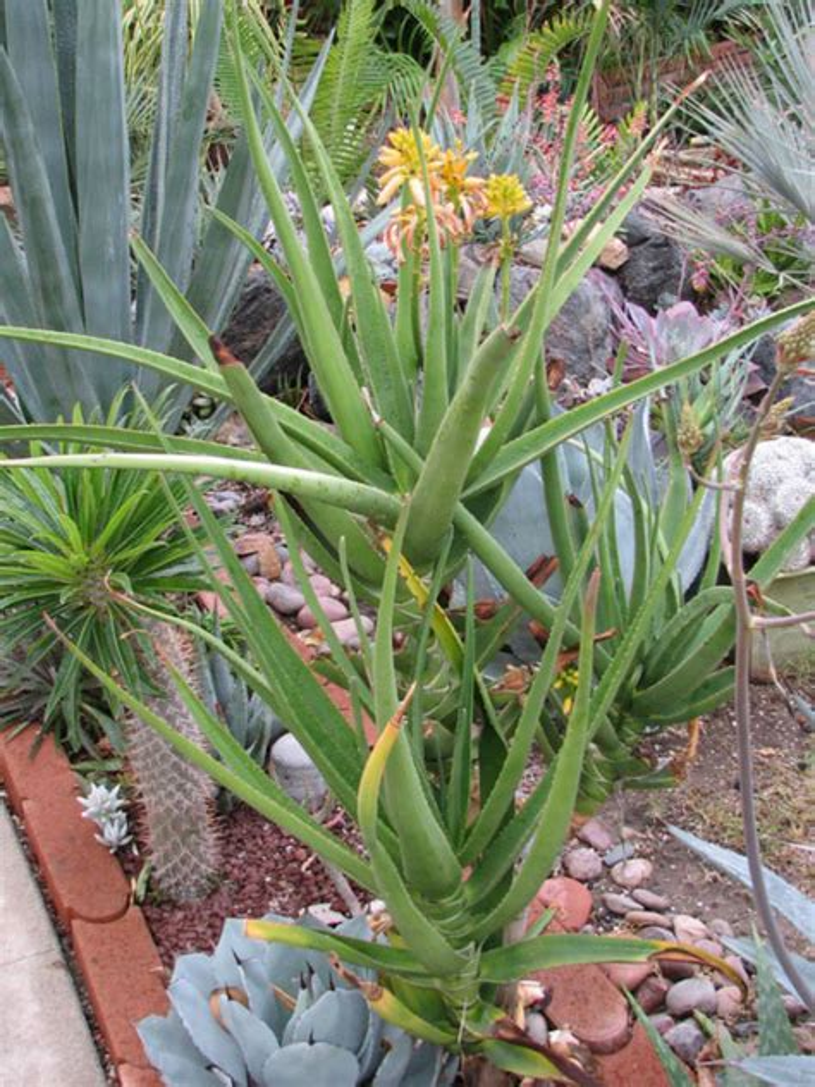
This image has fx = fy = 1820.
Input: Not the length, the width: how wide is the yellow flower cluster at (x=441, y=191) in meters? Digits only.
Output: 0.22
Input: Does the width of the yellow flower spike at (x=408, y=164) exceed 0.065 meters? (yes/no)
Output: yes
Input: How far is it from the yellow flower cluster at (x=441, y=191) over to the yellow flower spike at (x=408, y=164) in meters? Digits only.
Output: 0.07
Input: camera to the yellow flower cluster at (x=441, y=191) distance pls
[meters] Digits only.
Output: 2.61
